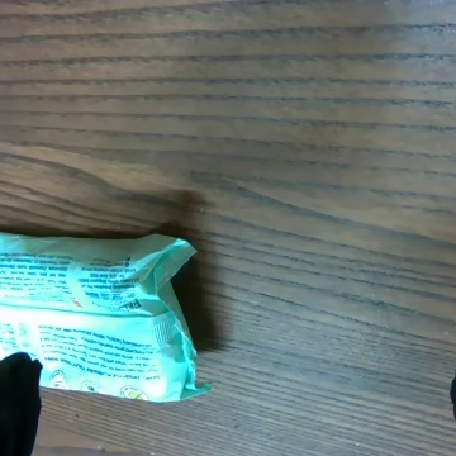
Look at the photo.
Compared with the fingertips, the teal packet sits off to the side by eight centimetres left.
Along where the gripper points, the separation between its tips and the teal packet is six centimetres.
